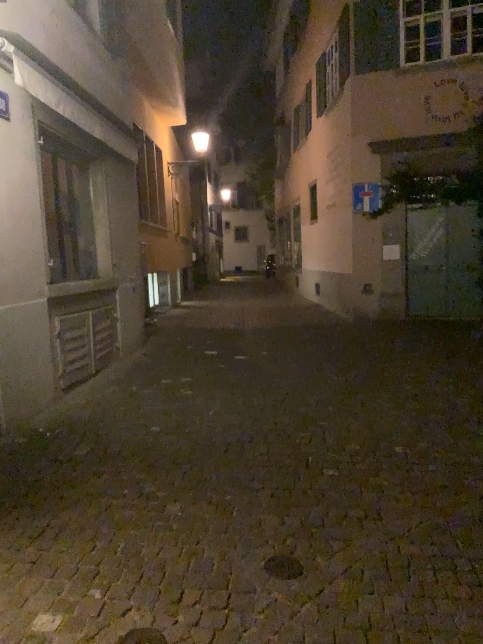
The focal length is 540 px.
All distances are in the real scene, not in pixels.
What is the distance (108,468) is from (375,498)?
1726 mm

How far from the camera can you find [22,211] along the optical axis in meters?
4.59

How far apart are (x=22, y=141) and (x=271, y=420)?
3.22 metres

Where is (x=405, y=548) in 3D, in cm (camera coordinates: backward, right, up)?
(-269, 82, -117)

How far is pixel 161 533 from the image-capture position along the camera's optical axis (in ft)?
9.14

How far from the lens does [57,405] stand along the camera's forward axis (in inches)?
195

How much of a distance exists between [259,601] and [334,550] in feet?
1.78

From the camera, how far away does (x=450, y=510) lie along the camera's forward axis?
3078 mm

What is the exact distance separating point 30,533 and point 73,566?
0.42 m

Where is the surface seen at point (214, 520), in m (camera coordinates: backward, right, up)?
(-2.92, -0.14, -1.12)

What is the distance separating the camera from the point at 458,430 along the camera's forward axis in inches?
170

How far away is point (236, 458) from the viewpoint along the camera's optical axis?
3.80 meters

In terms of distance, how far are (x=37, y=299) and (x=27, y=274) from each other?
0.76 feet

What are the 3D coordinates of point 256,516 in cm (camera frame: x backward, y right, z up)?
(-299, 9, -111)

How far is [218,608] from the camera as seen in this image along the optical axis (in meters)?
2.23

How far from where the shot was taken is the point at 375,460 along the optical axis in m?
3.77

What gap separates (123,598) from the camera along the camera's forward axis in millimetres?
2271
